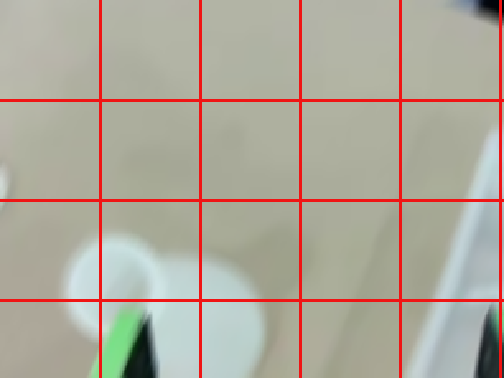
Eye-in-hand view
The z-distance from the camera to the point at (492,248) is 41 centimetres.
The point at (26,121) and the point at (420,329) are 37 centimetres apart.
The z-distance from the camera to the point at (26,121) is 51 centimetres.
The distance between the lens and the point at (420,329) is 40 centimetres.
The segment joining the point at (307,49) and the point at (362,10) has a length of 6 centimetres.
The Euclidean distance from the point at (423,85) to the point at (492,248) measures 15 centimetres.
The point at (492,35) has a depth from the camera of 47 centimetres.
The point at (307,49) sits 49 centimetres from the camera.
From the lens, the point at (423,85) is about 47 centimetres away.
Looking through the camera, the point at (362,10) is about 50 centimetres away.
